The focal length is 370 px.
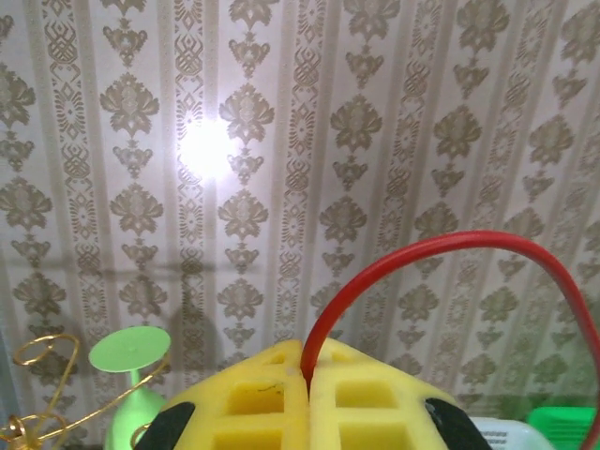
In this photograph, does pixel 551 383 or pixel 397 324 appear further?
pixel 551 383

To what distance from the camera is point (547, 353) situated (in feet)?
2.13

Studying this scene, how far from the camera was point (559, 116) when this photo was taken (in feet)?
1.63

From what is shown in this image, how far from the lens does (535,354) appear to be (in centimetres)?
64.9

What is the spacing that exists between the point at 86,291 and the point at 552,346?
0.78 m

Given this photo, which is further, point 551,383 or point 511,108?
point 551,383

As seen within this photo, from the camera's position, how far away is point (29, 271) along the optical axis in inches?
19.80

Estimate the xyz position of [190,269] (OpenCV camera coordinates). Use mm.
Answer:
(-162, 63, 527)

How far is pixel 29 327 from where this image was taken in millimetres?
534

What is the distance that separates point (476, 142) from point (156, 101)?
42.4 cm

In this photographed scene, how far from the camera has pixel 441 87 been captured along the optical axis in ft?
1.54

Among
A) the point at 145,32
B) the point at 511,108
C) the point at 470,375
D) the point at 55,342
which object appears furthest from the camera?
the point at 470,375

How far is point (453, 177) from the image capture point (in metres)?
0.52

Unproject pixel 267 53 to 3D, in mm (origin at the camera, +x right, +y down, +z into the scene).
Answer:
(-43, -206, 437)

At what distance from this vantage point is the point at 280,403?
7.2 cm

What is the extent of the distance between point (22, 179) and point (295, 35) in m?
0.39

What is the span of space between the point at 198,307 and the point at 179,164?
21.8cm
